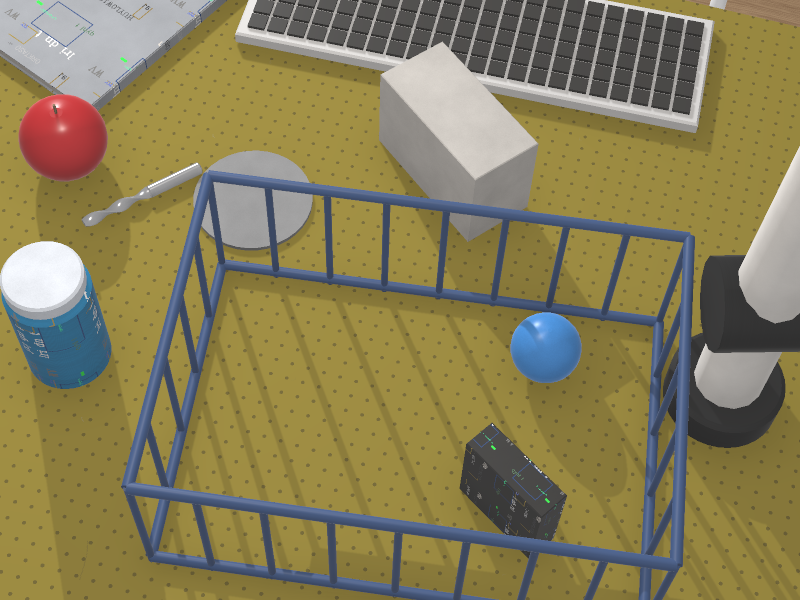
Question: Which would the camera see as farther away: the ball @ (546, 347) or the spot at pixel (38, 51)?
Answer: spot at pixel (38, 51)

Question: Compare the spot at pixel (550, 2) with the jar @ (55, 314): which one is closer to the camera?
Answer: jar @ (55, 314)

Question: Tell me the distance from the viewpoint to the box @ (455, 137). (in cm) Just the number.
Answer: 115.8

